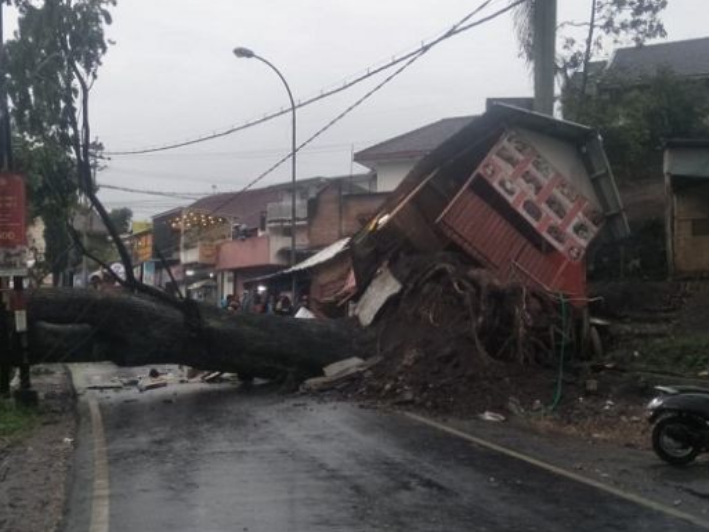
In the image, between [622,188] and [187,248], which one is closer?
[622,188]

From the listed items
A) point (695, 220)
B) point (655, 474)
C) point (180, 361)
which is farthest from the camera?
point (695, 220)

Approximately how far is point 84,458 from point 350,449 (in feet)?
10.3

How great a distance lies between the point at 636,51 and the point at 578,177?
21268 millimetres

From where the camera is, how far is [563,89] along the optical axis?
3320cm

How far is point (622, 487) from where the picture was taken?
8.88 meters

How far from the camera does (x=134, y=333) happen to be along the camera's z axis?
57.0 ft

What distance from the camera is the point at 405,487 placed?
8689mm

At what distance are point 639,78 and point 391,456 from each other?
78.2ft

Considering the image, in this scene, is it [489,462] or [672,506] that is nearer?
[672,506]

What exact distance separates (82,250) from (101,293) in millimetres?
880

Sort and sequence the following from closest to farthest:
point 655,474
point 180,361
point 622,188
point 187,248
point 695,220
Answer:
point 655,474
point 180,361
point 695,220
point 622,188
point 187,248

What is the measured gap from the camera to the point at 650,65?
35.5 metres

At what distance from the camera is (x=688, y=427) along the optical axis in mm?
10045

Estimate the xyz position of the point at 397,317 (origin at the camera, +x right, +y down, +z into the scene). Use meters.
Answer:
(0.83, 0.99, 18.40)

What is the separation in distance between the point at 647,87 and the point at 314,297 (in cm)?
1233

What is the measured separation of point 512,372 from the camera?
15466mm

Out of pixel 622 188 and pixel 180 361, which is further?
pixel 622 188

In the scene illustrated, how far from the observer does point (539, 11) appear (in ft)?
69.4

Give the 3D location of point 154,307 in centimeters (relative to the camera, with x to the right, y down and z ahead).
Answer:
(-375, 78, 1767)

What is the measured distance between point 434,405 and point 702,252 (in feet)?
36.3

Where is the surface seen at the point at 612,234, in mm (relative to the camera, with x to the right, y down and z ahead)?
(5311, -653, 19666)

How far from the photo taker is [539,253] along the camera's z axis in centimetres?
1876
